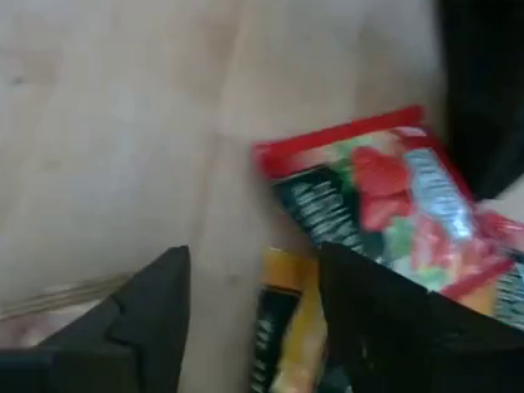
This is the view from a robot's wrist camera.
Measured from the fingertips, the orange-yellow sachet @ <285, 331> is 0.024 meters away.
